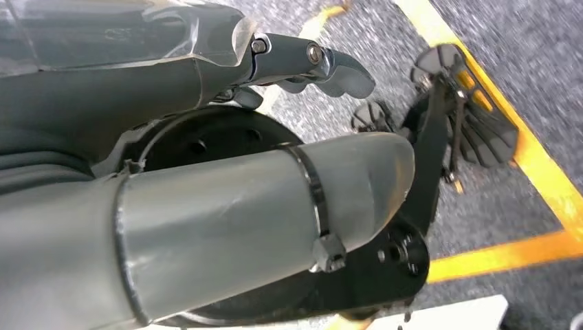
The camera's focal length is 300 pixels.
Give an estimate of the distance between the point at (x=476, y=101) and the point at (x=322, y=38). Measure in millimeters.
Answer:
357 millimetres
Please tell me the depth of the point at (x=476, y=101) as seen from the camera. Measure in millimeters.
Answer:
The point at (x=476, y=101) sits about 479 millimetres away.
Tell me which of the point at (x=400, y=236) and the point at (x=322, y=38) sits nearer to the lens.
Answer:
The point at (x=400, y=236) is in front.
